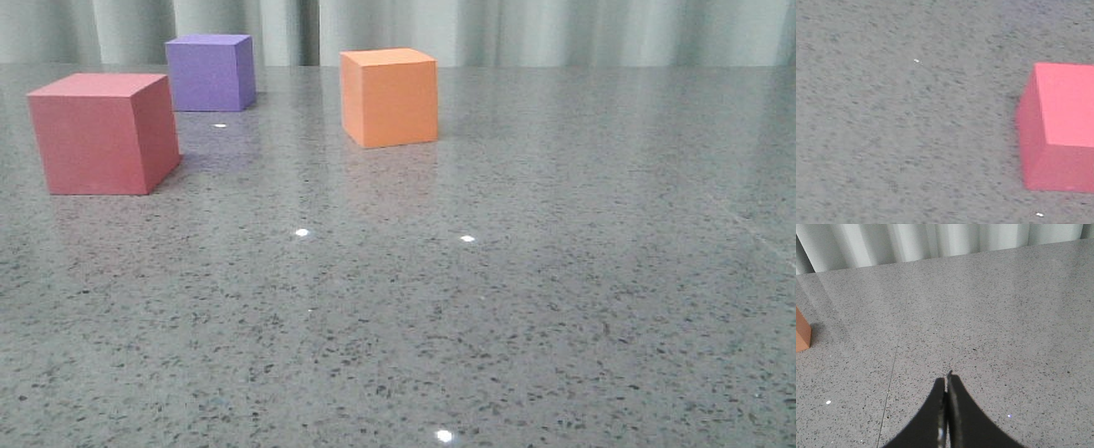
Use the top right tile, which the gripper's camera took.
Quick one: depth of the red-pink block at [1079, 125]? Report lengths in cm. Roughly 32.9 centimeters
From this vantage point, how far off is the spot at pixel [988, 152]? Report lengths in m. Roughly 0.382 meters
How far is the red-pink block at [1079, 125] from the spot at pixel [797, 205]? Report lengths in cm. Roughly 18.0 centimeters
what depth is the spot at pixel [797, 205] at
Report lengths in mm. Roughly 346 millimeters
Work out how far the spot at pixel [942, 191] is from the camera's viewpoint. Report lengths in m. Roughly 0.362 meters
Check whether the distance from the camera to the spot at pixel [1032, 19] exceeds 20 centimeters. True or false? True
